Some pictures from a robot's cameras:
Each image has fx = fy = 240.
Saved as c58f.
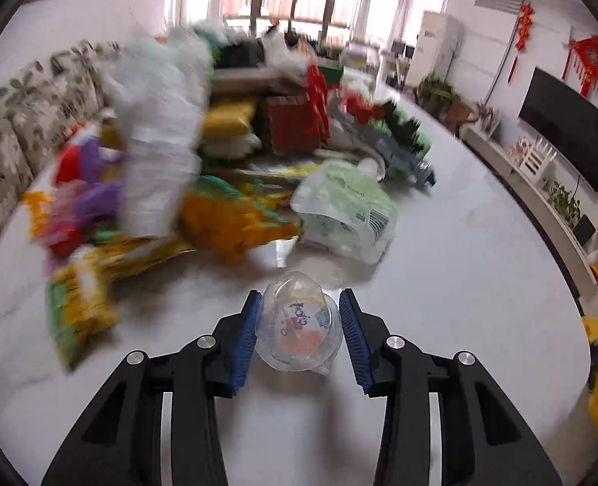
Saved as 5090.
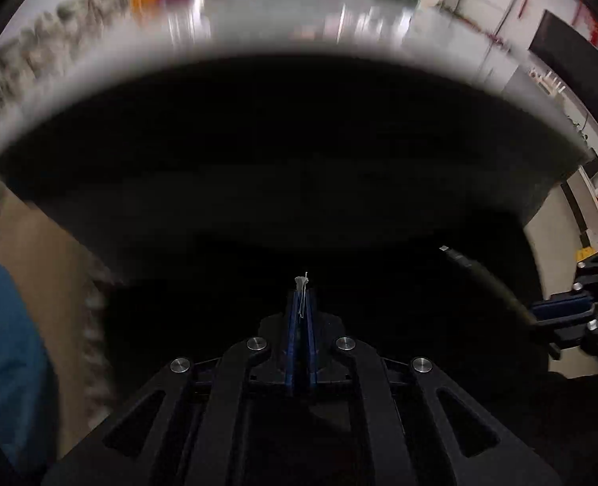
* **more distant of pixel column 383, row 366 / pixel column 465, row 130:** Pixel column 465, row 130
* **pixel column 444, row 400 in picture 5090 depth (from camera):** 52 millimeters
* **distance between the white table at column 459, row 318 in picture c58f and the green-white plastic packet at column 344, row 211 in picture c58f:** 123 millimeters
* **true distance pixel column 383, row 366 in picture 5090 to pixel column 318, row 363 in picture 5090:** 21 millimeters
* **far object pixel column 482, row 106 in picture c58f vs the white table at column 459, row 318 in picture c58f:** Pixel column 482, row 106 in picture c58f
